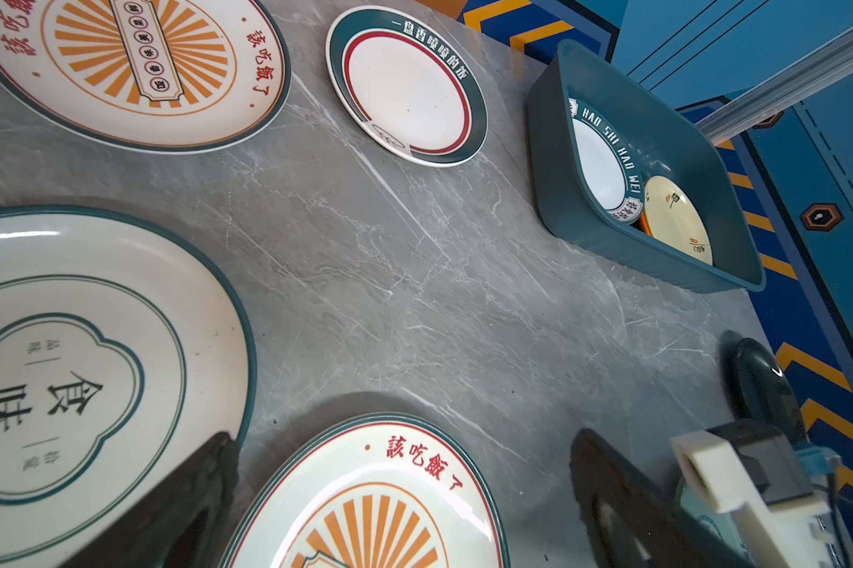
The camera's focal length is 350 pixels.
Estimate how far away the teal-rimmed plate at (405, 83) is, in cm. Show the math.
Real size ≈ 18.2 cm
Edge pixels: (338, 17), (475, 154)
Size in the image = √((475 - 338)² + (154 - 17)²) = 194 px
Distance from the camera = focal length × real size / size in the image = 350 × 18.2 / 194 = 32.8 cm
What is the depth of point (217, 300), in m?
0.206
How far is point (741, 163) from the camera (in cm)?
66.4
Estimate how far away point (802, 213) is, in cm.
58.7
